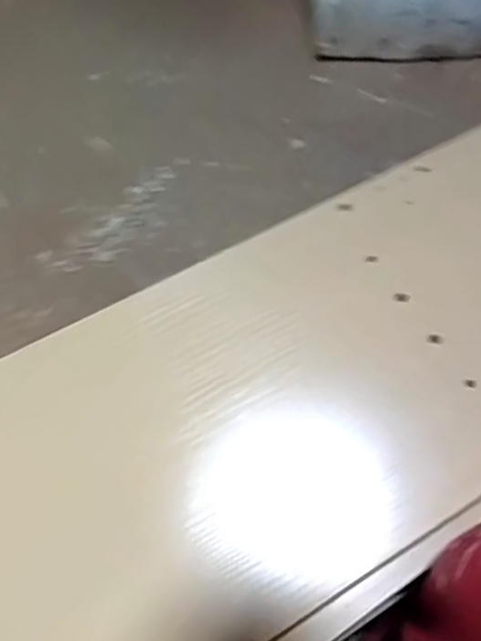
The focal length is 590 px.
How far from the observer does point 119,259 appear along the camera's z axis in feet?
1.80

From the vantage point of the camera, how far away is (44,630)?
31.2 centimetres

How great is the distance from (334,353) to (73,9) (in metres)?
0.56

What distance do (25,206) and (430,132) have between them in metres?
0.44

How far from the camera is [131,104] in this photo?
2.188ft

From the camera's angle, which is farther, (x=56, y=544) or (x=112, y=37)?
(x=112, y=37)

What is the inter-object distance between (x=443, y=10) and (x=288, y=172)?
0.772 ft

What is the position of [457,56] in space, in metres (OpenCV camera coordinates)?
(0.240, -0.293, 0.645)

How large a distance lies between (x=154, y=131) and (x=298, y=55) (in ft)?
0.58

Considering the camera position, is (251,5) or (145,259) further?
(251,5)

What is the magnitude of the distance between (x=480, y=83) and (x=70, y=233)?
47.4 cm

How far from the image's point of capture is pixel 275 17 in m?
0.64

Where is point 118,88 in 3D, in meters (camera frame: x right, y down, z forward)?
(-0.140, -0.266, 0.678)

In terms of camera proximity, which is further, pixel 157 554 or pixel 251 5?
pixel 251 5

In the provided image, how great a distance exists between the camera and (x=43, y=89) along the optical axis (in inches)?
27.34

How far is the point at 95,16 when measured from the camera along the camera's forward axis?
686mm

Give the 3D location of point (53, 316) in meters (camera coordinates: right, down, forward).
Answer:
(-0.163, -0.003, 0.523)

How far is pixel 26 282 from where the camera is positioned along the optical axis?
0.54 m

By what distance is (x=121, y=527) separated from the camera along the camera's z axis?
335 mm

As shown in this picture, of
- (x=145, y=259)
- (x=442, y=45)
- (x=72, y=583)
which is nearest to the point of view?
(x=72, y=583)

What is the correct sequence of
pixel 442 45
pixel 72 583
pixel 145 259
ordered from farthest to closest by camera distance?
pixel 442 45 > pixel 145 259 > pixel 72 583

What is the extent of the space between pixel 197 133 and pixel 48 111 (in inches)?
7.63

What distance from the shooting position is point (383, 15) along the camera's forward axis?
24.26 inches
